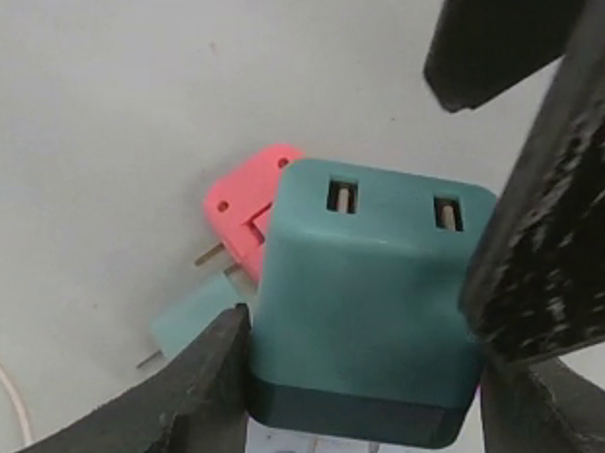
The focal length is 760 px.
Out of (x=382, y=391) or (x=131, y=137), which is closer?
(x=382, y=391)

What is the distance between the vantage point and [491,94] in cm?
17.1

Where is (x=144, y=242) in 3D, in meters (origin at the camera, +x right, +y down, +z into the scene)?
(-0.077, 0.008, 0.387)

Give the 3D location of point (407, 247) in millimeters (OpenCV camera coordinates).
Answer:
(17, 3, 121)

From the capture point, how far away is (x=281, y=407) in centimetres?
13.4

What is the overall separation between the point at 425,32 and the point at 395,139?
2.55 inches

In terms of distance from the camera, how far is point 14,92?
422mm

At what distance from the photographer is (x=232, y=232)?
0.368 meters

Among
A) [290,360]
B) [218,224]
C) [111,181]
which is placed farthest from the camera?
[111,181]

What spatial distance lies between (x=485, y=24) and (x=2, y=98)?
0.327 meters

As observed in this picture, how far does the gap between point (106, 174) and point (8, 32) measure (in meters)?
0.106

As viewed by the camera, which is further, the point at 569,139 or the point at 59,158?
the point at 59,158

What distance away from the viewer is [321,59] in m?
0.408

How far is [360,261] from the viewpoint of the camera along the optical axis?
121 millimetres

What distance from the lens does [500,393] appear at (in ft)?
0.378

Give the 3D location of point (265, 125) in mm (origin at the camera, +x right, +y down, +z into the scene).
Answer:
(-18, -52, 399)

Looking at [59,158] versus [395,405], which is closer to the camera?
[395,405]

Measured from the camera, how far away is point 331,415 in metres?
0.134

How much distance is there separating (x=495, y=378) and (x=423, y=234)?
27mm

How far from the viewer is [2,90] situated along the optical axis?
0.423 meters

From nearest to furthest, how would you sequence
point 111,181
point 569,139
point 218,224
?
point 569,139 < point 218,224 < point 111,181

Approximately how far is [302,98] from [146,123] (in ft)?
0.270

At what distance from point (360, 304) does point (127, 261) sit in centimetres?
27.8
